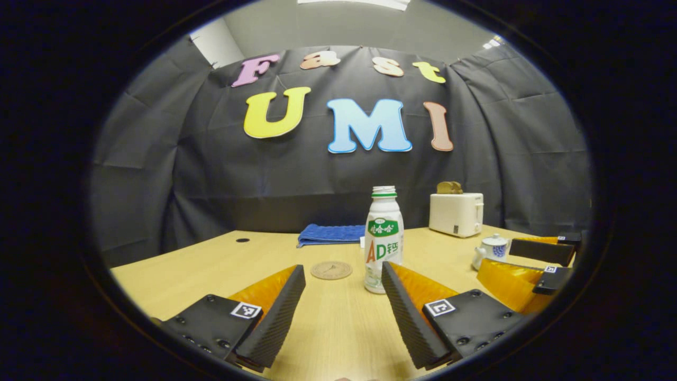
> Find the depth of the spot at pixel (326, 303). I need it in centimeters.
24.6
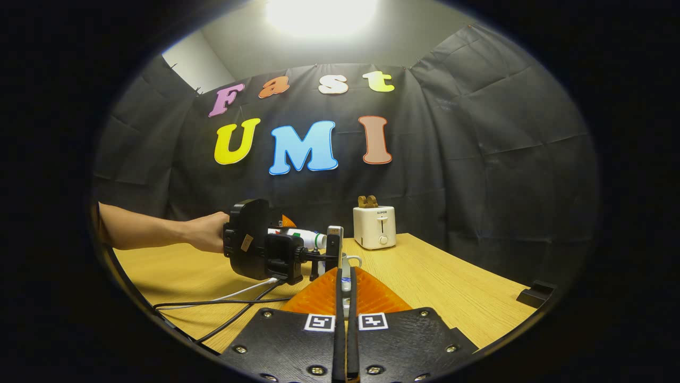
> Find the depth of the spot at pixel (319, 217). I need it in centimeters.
82.1
